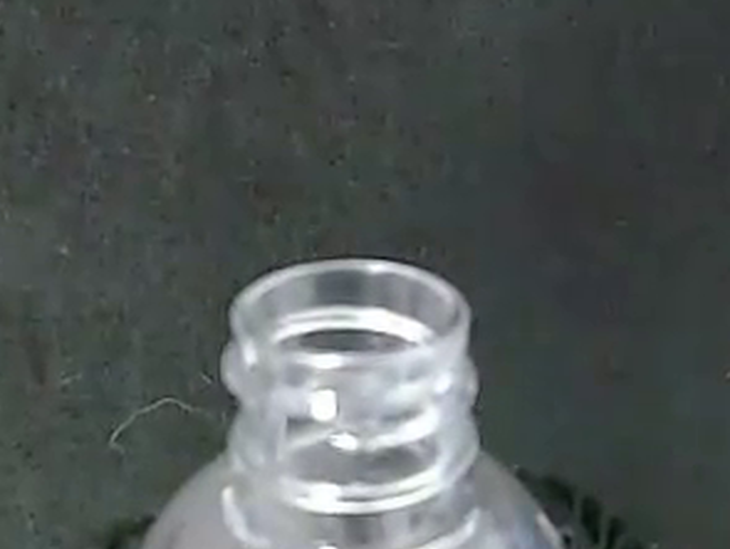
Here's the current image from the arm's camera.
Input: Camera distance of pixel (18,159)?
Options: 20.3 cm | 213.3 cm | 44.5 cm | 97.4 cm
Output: 20.3 cm
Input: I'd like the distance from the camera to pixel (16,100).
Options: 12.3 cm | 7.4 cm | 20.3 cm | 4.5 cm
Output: 20.3 cm
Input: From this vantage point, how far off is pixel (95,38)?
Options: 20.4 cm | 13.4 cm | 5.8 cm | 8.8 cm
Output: 20.4 cm
